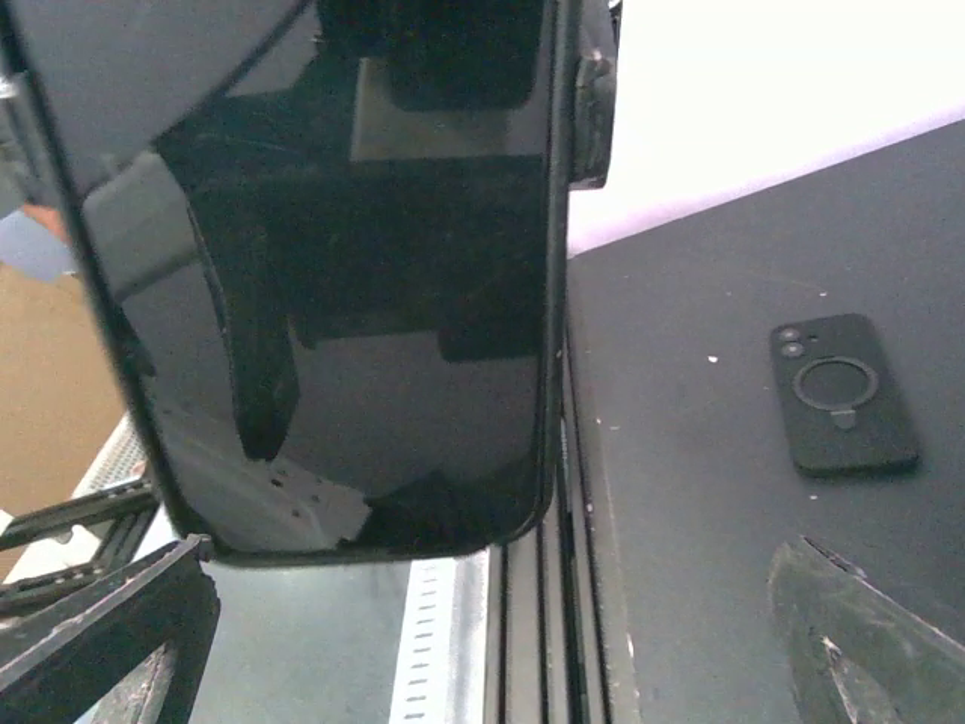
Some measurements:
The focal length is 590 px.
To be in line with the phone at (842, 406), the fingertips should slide 0.253 m right.
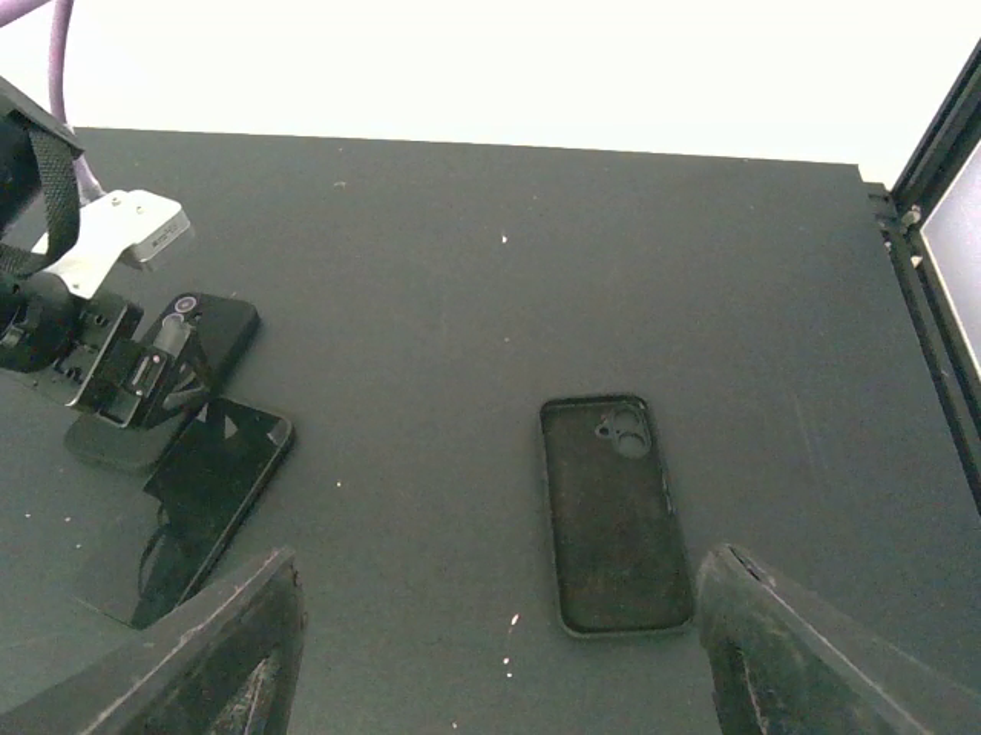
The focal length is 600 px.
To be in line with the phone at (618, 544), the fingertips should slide 0.070 m right.
